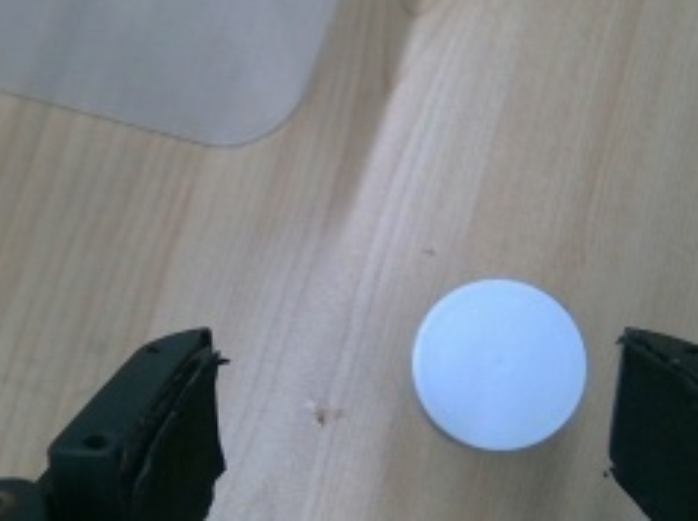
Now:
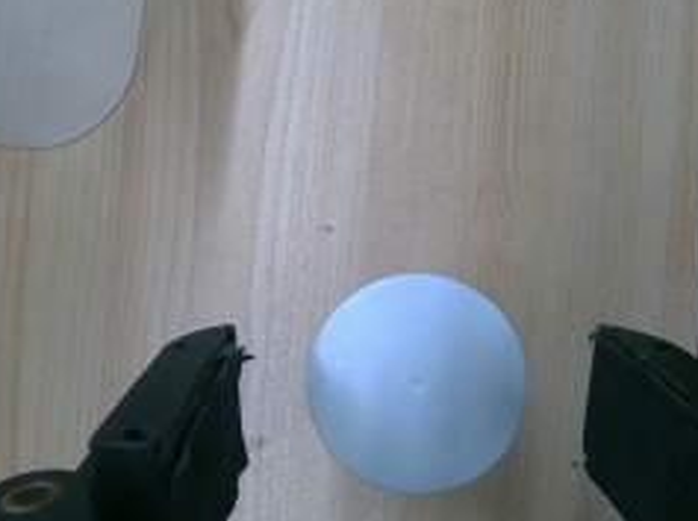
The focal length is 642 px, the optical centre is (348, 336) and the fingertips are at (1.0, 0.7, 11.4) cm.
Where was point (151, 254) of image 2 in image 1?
[282, 245]
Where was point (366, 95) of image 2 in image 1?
[482, 155]
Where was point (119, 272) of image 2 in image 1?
[253, 253]
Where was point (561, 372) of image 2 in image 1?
[605, 382]
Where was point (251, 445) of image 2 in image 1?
[330, 417]
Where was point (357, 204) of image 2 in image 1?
[458, 238]
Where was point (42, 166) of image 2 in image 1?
[210, 160]
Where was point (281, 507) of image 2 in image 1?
[345, 472]
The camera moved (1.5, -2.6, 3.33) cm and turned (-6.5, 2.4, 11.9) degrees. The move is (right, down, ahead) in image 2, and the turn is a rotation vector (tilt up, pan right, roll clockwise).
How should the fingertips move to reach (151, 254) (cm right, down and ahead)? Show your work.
In image 1: (282, 245)
Lens distortion: small
Without the rotation = (282, 245) rotated by (6.5, -2.4, -11.9) degrees = (228, 188)
Shift in x = 228 - 151 = 77 px
Pixels from centre = 228 - 348 = -120 px
Depth = (focal length * move right - pixels from centre * move ahead) / shift = (642 * 1.5 - (-120) * 3.33) / 77 = (963 - (-399.6)) / 77 = 1362.6 / 77 = 17.7 cm
Right of the camera = (x - centre x) * depth / focal length = (151 - 348) * 17.7 / 642 = -5.4 cm
Down from the camera = (y - centre y) * depth / focal length = (254 - 336) * 17.7 / 642 = -2.3 cm
Offset = (right, down, depth) - fingertips = (-5.4, -2.3, 17.7) - (1.0, 0.7, 11.4) = (-6.4, -3.0, 6.3) cm
Would closing now pinch that exact spot? no
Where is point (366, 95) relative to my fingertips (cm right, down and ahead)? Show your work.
In image 1: (482, 155)
Lens distortion: small
Without the rotation = (482, 155) rotated by (6.5, -2.4, -11.9) degrees = (410, 53)
Shift in x = 410 - 366 = 44 px
Pixels from centre = 410 - 348 = 62 px
Depth = (focal length * move right - pixels from centre * move ahead) / shift = (642 * 1.5 - 62 * 3.33) / 44 = (963 - 206.46) / 44 = 756.54 / 44 = 17.2 cm
Right of the camera = (x - centre x) * depth / focal length = (366 - 348) * 17.2 / 642 = 0.5 cm
Down from the camera = (y - centre y) * depth / focal length = (95 - 336) * 17.2 / 642 = -6.5 cm
Offset = (right, down, depth) - fingertips = (0.5, -6.5, 17.2) - (1.0, 0.7, 11.4) = (-0.5, -7.2, 5.8) cm
Would closing now pinch that exact spot? no
